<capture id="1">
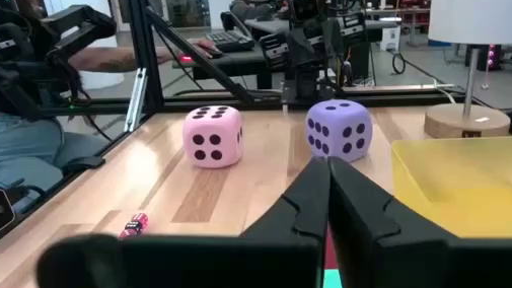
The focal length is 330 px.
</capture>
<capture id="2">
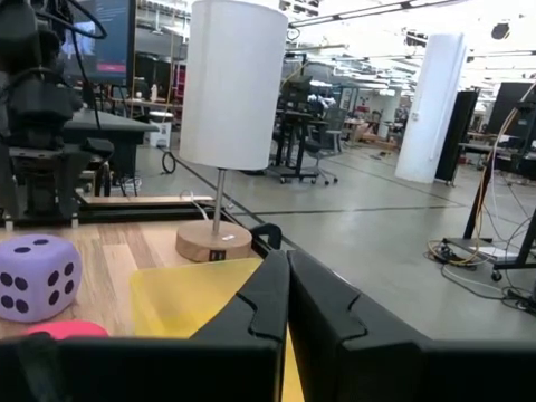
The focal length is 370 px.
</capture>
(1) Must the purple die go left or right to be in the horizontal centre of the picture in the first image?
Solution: left
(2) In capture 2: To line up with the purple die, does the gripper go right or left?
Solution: left
